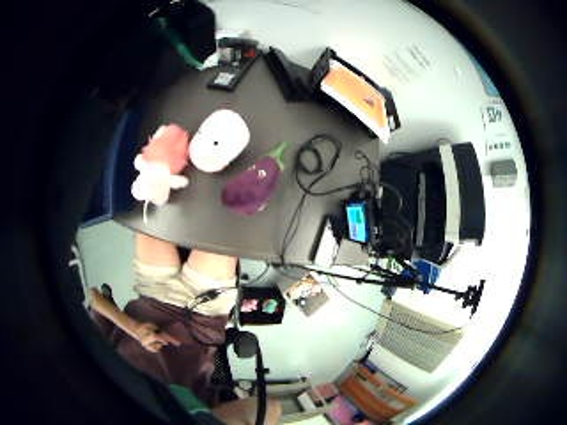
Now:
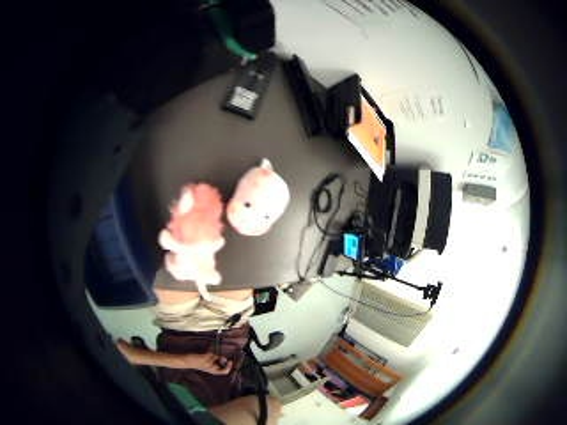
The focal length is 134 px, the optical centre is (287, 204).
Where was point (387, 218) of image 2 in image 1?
[412, 208]
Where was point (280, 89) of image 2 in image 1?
[261, 70]
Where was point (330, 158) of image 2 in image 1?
[318, 122]
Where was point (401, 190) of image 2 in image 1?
[424, 173]
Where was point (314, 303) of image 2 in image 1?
[330, 321]
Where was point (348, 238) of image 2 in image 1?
[350, 211]
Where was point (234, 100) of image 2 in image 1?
[217, 80]
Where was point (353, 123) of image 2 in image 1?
[324, 76]
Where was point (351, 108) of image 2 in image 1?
[324, 69]
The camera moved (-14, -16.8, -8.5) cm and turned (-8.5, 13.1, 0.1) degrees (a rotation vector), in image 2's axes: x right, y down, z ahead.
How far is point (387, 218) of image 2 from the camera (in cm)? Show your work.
Same point in image 1: (412, 208)
Lens distortion: too large to triangulate
Estimated depth ≈ 76.1 cm
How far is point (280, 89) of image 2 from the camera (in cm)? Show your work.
Same point in image 1: (261, 70)
Lens distortion: too large to triangulate
Estimated depth ≈ 31.8 cm
